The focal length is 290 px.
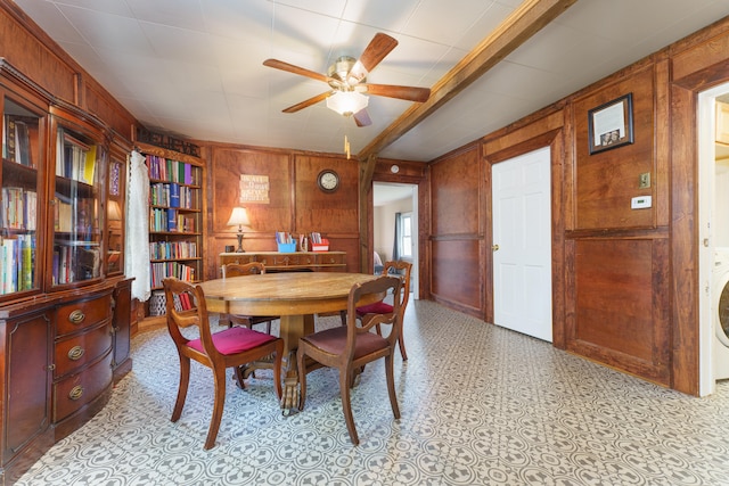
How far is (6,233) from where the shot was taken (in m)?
1.38

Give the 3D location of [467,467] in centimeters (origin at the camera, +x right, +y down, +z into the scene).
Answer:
(48, 103, 132)

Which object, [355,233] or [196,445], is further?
[355,233]

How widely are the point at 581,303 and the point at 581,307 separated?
41 mm

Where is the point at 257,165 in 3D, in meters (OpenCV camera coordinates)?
(-1.57, -1.14, 4.23)

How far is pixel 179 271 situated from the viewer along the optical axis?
3.67m

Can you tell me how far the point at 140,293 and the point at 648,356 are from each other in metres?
4.56

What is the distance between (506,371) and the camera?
2.29m

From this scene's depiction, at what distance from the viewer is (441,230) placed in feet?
15.5

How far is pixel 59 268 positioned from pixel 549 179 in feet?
12.9

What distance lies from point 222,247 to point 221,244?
0.17ft

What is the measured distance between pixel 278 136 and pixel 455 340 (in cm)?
330

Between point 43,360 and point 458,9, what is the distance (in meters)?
2.93

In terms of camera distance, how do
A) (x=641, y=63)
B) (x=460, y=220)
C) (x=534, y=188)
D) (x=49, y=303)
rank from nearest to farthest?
(x=49, y=303), (x=641, y=63), (x=534, y=188), (x=460, y=220)

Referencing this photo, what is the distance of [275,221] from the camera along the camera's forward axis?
432 centimetres

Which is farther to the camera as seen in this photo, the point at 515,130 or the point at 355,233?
the point at 355,233

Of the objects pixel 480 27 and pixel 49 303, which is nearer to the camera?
pixel 49 303

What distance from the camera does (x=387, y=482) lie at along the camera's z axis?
1240 mm

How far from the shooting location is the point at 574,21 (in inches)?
68.4

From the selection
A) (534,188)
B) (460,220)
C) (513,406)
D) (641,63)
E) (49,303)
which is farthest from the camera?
(460,220)

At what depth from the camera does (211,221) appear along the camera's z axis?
159 inches

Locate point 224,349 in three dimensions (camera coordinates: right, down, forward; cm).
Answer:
(-76, 58, 156)

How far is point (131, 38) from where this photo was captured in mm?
1932
